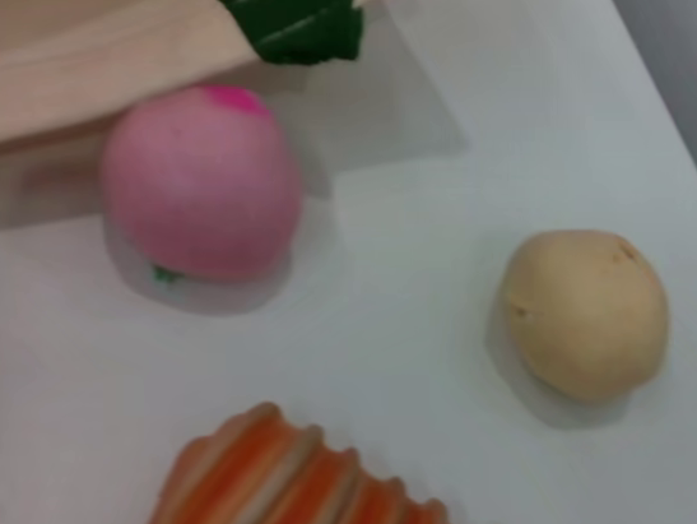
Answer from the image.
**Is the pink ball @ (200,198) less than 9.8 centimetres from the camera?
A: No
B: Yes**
A

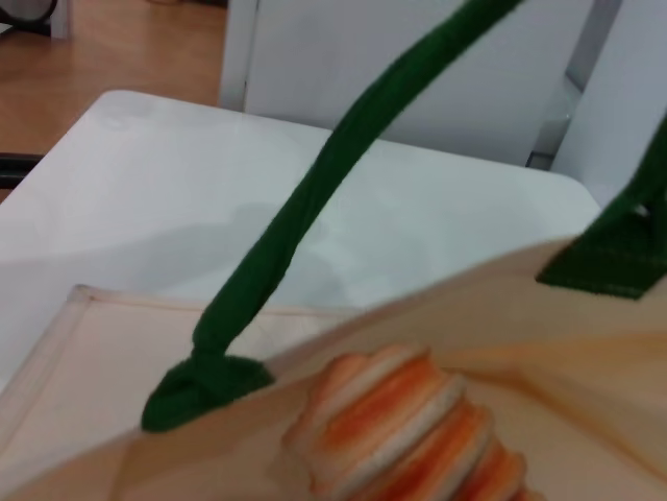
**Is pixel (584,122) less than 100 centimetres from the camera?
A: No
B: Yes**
B

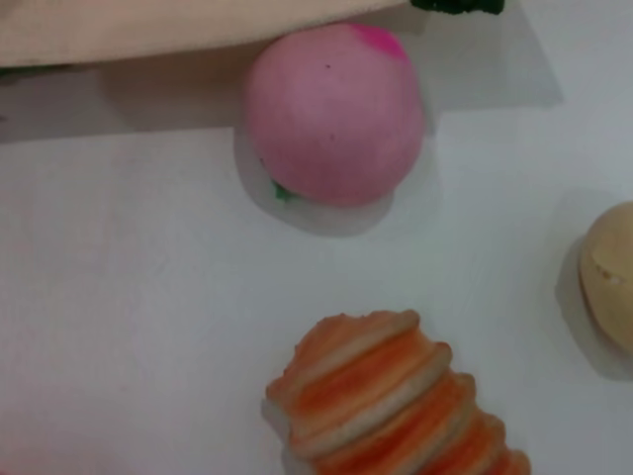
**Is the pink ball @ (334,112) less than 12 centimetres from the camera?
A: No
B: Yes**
A

